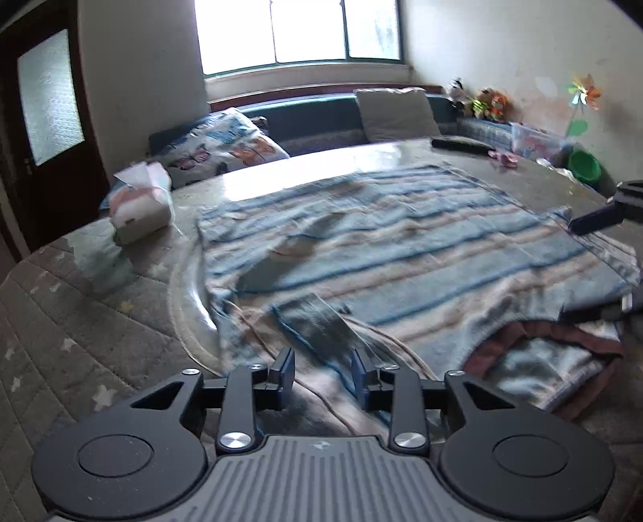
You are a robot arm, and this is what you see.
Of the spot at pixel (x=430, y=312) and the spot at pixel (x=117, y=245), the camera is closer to the spot at pixel (x=430, y=312).
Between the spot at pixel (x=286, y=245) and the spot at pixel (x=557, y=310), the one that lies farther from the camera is the spot at pixel (x=286, y=245).
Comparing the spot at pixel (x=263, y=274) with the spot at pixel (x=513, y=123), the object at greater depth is the spot at pixel (x=513, y=123).
